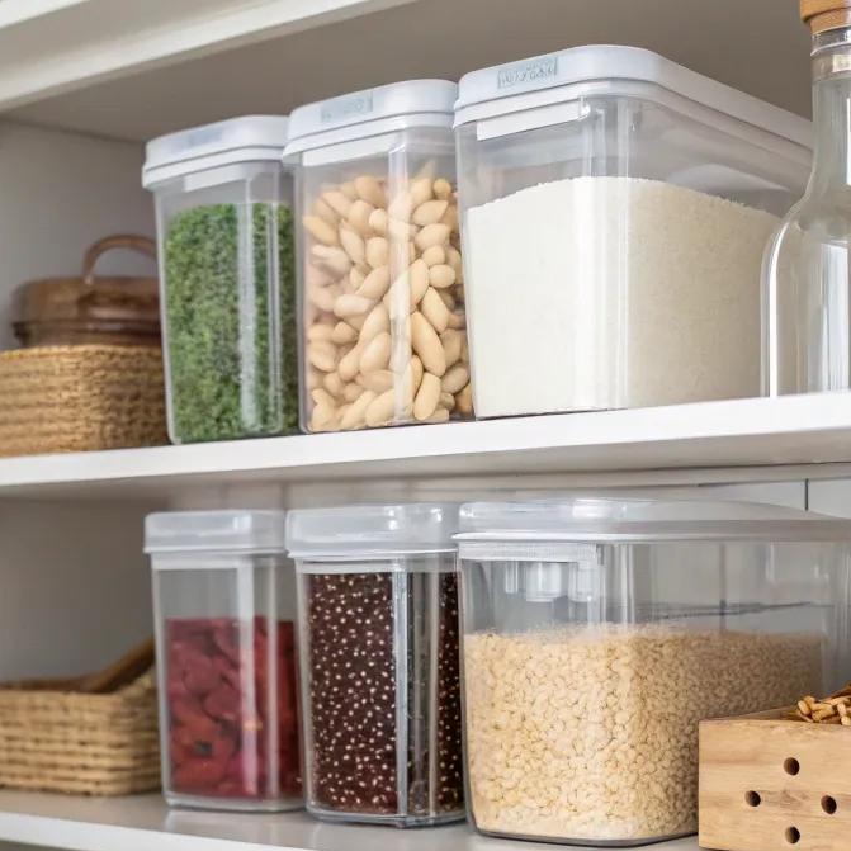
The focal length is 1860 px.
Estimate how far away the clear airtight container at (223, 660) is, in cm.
145.5
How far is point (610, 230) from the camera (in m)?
1.151
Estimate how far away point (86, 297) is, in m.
1.581
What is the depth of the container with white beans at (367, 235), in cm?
124.9
